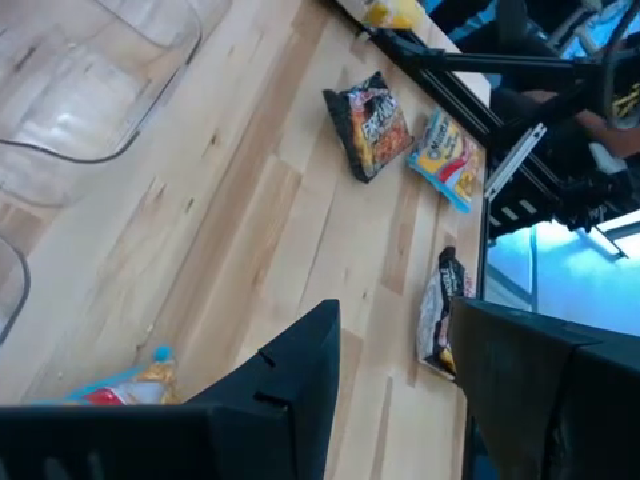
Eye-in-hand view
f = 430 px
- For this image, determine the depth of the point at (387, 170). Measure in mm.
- 596 mm
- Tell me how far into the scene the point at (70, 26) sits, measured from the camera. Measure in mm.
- 392 mm
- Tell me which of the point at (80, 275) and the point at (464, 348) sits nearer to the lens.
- the point at (464, 348)
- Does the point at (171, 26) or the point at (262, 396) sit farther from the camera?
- the point at (171, 26)
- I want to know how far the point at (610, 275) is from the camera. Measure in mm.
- 3329 mm
